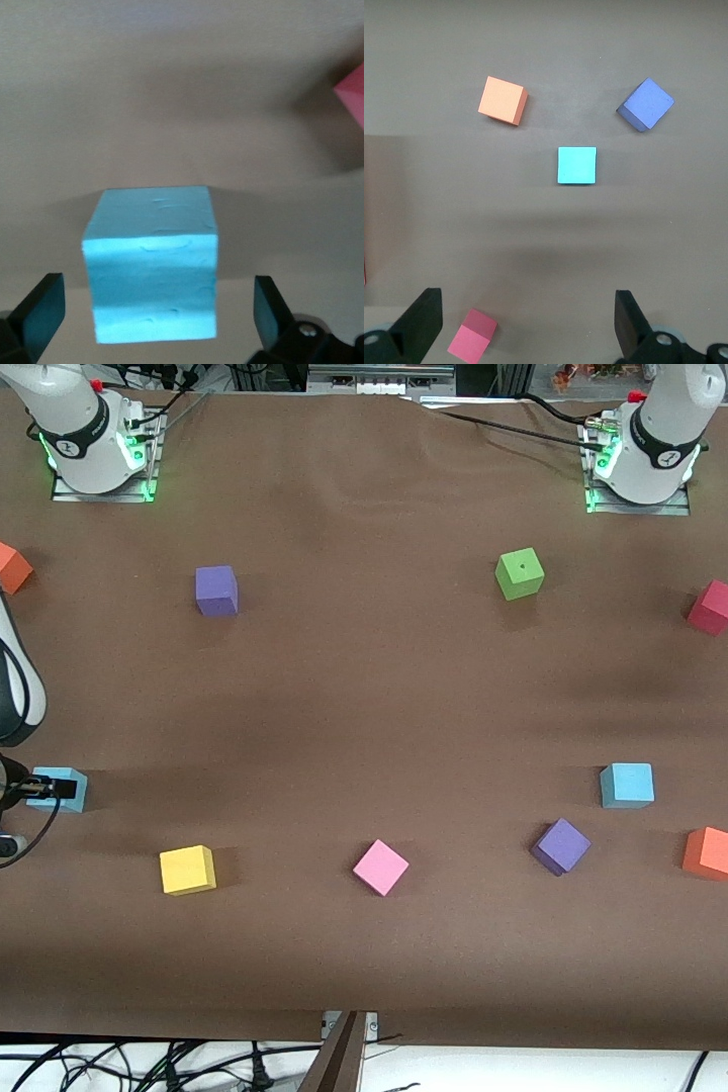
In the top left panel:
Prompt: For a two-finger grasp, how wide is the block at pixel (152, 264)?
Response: about 6.0 cm

